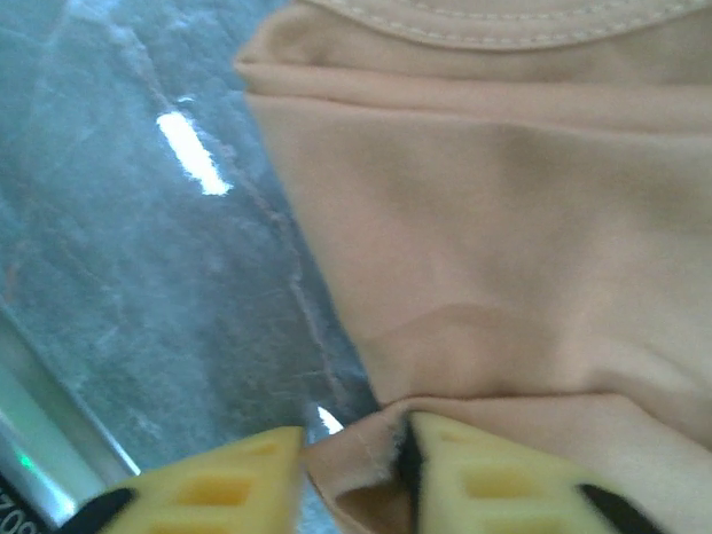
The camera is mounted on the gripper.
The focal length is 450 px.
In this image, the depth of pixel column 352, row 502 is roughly 8.9 cm.
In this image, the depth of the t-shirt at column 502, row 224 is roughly 7.4 cm.
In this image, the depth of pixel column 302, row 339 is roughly 8.8 cm.
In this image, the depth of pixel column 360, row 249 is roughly 7.5 cm.
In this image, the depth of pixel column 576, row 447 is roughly 8.8 cm.
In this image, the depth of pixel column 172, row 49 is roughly 7.1 cm.
